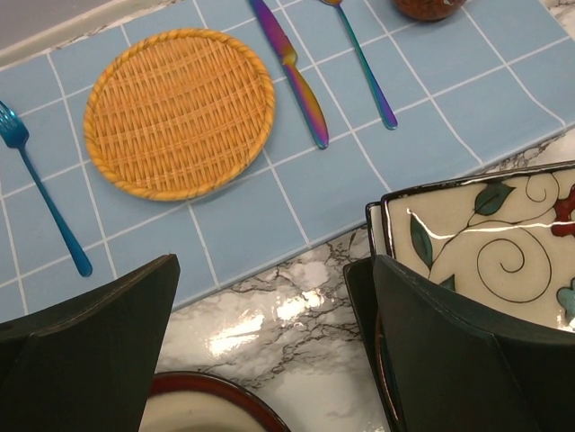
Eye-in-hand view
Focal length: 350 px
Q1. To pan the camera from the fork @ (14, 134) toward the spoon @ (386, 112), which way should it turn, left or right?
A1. right

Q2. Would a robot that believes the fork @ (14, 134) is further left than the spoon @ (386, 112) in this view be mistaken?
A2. no

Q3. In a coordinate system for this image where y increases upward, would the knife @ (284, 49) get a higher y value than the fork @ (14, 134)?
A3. yes

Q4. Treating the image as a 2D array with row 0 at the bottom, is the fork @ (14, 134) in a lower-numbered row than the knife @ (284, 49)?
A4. yes

